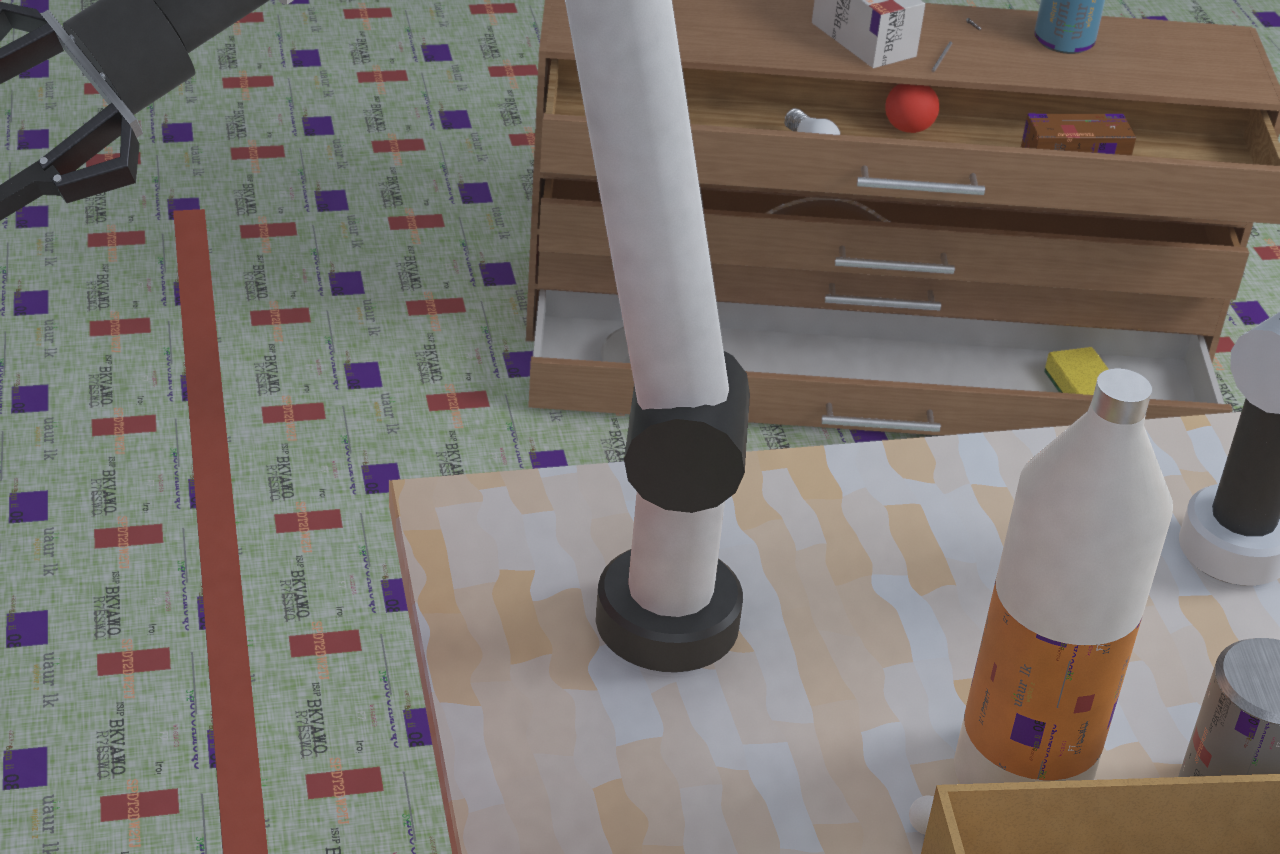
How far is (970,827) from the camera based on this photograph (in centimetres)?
128.2

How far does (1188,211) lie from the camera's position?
2.541m

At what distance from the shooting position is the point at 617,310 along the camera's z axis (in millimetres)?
2870

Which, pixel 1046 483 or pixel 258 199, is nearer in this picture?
pixel 1046 483

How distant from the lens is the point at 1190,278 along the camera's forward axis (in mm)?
2703

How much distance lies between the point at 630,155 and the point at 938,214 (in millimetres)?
1677

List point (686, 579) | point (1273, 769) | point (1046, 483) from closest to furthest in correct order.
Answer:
1. point (1046, 483)
2. point (1273, 769)
3. point (686, 579)

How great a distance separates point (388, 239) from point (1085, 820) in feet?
6.224

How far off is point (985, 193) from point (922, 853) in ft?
4.473

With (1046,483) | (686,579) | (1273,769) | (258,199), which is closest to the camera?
(1046,483)

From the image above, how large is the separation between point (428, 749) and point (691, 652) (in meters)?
0.919

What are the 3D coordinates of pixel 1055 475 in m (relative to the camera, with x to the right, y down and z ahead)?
(0.233, 0.027, 1.209)

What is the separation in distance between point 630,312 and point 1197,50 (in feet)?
5.366

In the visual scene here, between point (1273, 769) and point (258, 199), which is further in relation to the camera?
point (258, 199)

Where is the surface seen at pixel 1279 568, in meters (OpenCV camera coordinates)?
(0.452, 0.100, 1.528)

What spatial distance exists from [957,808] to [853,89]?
5.069 ft

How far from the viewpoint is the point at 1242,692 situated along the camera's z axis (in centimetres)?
129.1

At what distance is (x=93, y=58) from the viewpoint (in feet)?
4.203

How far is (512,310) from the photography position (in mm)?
2902

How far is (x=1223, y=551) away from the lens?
4.976ft

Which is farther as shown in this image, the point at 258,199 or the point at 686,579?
the point at 258,199

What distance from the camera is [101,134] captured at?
1.287m

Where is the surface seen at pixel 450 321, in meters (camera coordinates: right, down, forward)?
(-0.252, -0.140, 2.872)
